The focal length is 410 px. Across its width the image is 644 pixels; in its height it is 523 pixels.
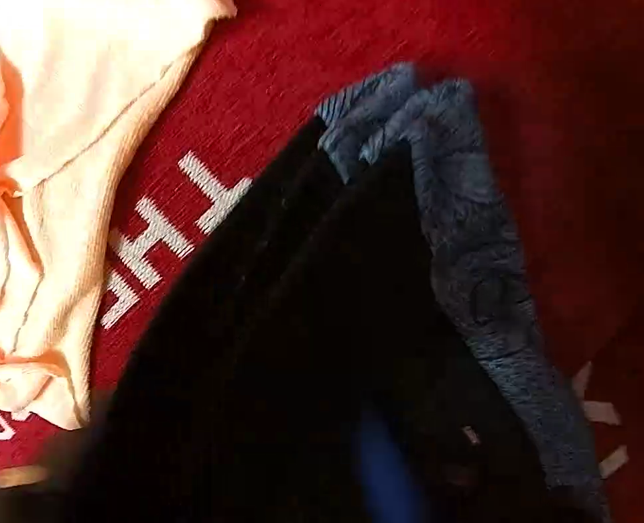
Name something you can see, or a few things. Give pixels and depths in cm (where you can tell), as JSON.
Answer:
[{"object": "crumpled pale yellow-orange garment", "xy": [0, 157], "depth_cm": 15.8}, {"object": "pants", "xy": [278, 369]}]

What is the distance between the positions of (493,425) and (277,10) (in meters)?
0.21

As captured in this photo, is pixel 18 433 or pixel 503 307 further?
pixel 18 433

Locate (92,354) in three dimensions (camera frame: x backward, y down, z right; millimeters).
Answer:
(-191, 50, -122)

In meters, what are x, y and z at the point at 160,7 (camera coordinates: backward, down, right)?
(-0.154, -0.121, -0.068)

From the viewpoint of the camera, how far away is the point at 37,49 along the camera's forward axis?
0.484 ft

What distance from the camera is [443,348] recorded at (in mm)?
167

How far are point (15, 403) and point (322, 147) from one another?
0.23 metres

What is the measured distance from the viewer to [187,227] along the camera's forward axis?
0.18m

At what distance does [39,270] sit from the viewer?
17.2 cm

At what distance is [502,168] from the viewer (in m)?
0.17

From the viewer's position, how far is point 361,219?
0.477ft

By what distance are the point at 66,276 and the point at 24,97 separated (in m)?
0.10

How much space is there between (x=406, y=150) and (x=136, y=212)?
12.3cm

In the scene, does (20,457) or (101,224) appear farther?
(20,457)

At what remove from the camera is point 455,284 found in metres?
0.16

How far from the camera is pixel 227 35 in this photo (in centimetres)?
16.2
